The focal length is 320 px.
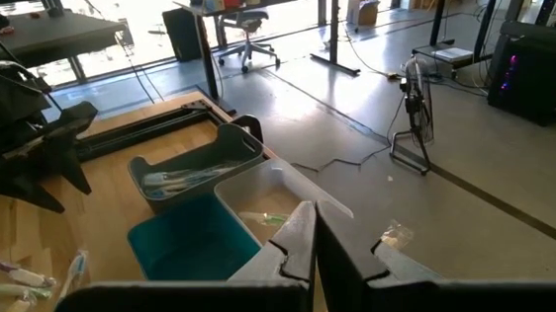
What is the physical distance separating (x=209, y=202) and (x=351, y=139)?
1867mm

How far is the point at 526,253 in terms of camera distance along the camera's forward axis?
4.537ft

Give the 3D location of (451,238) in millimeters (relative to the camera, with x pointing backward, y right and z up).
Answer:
(-1485, 826, -393)

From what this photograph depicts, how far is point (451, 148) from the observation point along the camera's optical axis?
2067 mm

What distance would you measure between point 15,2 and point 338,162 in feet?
10.152

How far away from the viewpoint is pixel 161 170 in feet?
1.864

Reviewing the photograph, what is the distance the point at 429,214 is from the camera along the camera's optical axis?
1.615 meters

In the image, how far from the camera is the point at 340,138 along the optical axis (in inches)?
88.93

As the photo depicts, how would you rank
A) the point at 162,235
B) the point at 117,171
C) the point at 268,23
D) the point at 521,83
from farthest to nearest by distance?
the point at 268,23, the point at 521,83, the point at 117,171, the point at 162,235

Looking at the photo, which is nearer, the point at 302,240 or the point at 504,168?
the point at 302,240

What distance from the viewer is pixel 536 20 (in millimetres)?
2405

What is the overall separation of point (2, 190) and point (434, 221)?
1.666m

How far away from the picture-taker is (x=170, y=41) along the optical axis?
3519 millimetres

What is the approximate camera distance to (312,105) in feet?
8.946

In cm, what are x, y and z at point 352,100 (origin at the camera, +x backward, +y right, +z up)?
(-274.0, 64.5, 48.2)

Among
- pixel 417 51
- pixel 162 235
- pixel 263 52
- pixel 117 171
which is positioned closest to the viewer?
pixel 162 235

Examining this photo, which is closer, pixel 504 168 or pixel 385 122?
pixel 504 168

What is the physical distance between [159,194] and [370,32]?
174.81 inches

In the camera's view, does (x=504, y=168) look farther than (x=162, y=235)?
Yes

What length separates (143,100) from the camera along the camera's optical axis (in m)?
2.984

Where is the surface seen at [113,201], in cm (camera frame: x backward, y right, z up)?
(-57.4, -29.2, -8.2)

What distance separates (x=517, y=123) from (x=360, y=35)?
2.492 m

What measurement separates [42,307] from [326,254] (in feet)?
1.589
